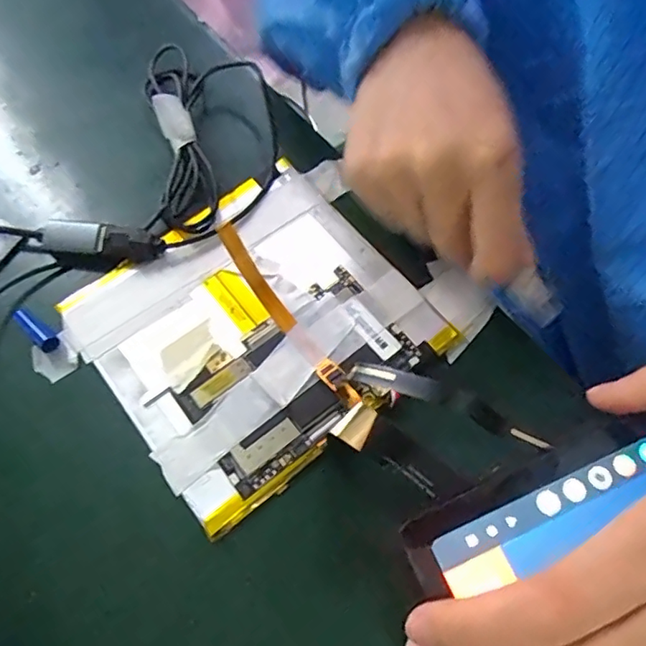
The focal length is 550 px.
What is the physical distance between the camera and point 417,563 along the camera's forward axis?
180 mm

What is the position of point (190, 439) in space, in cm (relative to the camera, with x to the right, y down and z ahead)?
(-5.3, 4.7, 22.1)

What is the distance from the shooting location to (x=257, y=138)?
0.294 metres

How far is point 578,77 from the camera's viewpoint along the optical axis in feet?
0.791

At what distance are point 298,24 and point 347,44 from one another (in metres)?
0.028

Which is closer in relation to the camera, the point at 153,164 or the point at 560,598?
the point at 560,598

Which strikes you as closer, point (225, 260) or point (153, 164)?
point (225, 260)

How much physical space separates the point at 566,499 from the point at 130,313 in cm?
18.9

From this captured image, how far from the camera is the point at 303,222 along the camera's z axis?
0.262m

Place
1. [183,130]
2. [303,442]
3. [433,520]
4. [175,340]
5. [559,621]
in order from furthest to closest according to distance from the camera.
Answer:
[183,130] > [175,340] > [303,442] > [433,520] > [559,621]

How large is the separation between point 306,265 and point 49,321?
4.67 inches

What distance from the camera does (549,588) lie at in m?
0.149

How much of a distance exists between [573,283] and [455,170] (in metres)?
0.097

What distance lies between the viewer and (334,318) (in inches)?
9.38

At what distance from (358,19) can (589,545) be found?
21.3 cm

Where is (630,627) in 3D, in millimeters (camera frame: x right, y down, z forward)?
(80, 79, 144)

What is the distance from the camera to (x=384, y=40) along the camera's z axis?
23.0cm

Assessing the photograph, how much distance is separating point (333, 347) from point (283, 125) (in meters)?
0.131

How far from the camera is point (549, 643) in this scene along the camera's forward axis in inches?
5.64

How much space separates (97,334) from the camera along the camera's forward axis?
24.2cm

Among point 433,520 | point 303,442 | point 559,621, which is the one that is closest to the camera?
point 559,621

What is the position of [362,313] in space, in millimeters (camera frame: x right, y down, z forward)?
(17, -4, 239)

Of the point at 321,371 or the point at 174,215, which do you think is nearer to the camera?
the point at 321,371
